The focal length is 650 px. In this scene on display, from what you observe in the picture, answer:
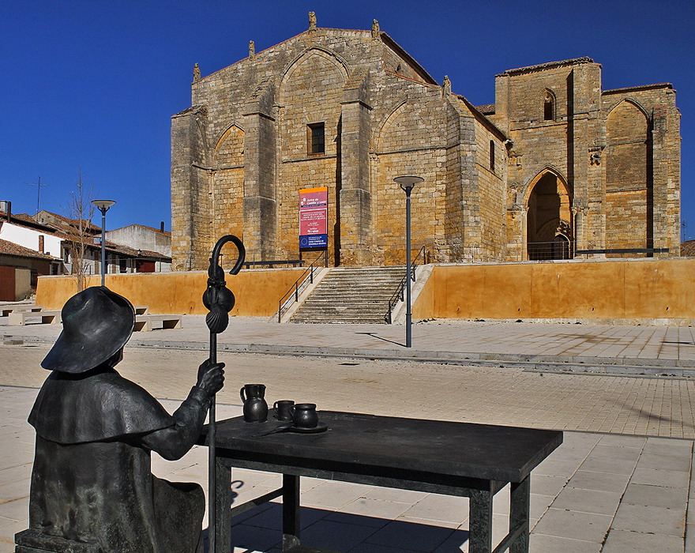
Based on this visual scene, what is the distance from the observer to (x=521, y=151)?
34.4 meters

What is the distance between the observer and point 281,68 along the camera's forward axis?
103ft

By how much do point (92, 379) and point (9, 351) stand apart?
15.1m

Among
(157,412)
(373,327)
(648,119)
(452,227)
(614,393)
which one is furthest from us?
(648,119)

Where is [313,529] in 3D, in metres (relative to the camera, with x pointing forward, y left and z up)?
(3.90, 0.20, -1.52)

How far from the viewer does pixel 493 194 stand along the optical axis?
31047 mm

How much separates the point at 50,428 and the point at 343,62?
29.7 meters

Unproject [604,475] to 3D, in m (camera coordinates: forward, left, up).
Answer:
(4.90, -1.95, -1.51)

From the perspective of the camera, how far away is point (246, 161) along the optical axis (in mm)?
30188

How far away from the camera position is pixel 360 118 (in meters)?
28.1

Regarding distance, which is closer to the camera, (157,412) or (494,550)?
(157,412)

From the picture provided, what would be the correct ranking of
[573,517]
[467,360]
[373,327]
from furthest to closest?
[373,327]
[467,360]
[573,517]

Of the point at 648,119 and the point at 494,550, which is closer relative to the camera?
the point at 494,550

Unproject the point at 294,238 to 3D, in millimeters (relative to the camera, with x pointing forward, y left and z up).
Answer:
(30766, 2531, 1819)

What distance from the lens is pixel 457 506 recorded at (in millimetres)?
4340

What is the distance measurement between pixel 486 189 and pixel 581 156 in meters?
6.29

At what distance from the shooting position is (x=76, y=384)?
237 cm

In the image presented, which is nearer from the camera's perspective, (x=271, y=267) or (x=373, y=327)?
(x=373, y=327)

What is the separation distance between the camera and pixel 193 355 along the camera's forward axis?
14.4 m

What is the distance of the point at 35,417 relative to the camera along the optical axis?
2.44 meters

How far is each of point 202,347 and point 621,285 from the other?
1361 centimetres

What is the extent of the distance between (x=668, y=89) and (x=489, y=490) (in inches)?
1432

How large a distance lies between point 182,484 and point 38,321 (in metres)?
28.1
